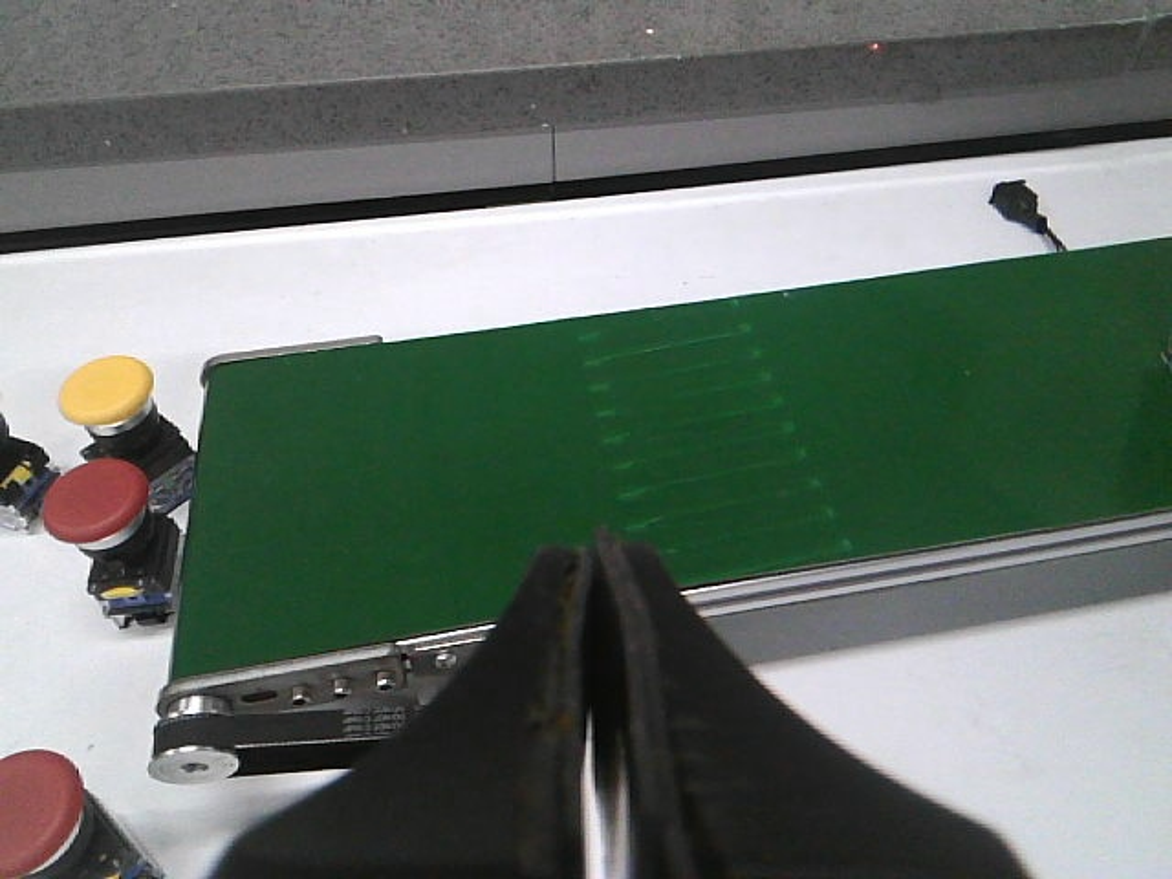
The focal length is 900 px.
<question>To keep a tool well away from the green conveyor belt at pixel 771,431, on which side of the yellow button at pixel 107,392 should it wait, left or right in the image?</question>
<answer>Left.</answer>
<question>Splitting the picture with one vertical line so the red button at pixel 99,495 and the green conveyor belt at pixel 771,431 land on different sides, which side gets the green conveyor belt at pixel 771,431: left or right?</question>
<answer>Right.</answer>
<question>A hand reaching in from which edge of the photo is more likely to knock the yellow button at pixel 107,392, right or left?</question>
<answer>Left.</answer>
